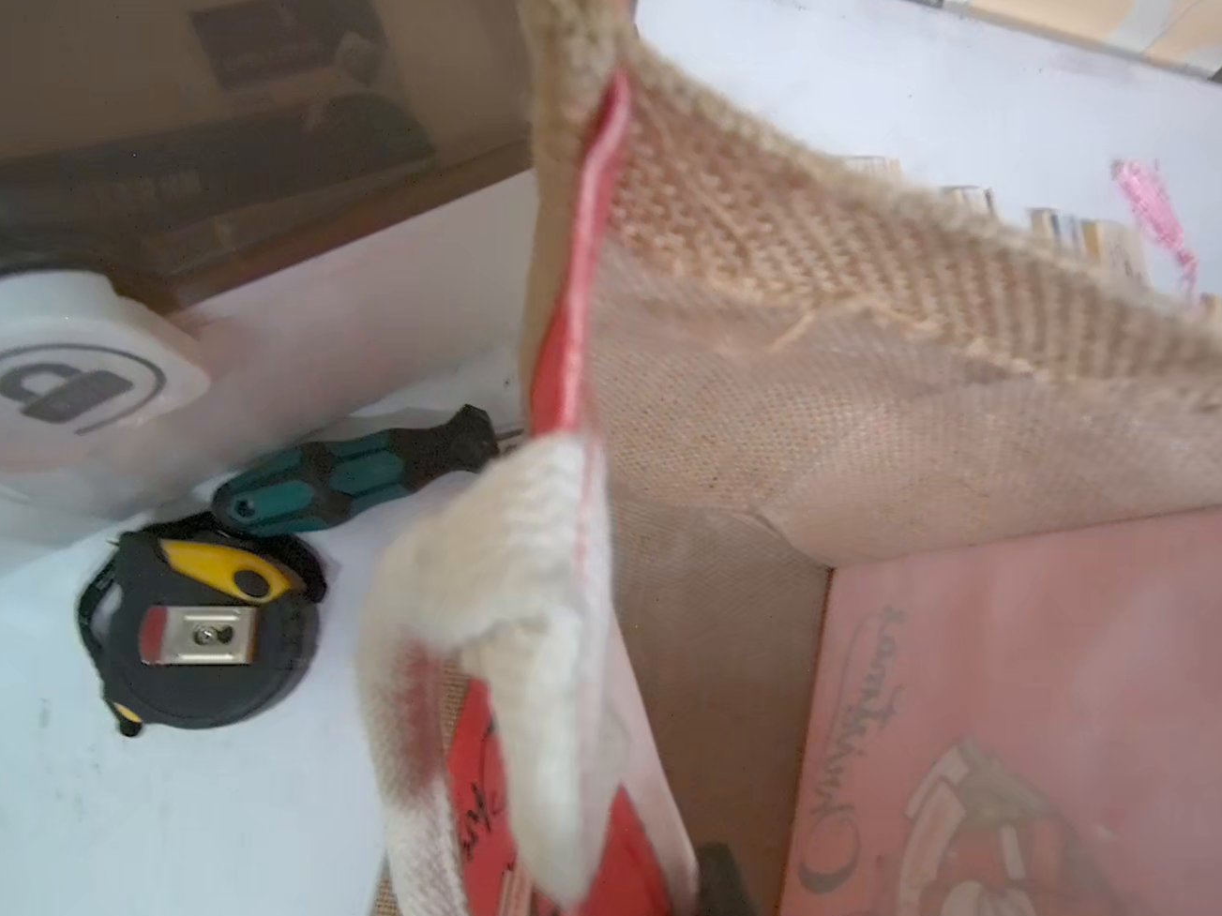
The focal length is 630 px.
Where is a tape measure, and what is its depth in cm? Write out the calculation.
Location: (205, 644)
Opposite edges: (182, 521), (229, 722)
Size in the image = sqrt((229 - 182)^2 + (722 - 521)^2) = 206 px
Physical size ≈ 7.3 cm
Distance = focal length * physical size / size in the image = 630 * 7.3 / 206 = 22.3 cm
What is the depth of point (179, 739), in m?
0.235
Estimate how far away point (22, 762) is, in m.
0.223
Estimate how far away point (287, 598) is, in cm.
22.8
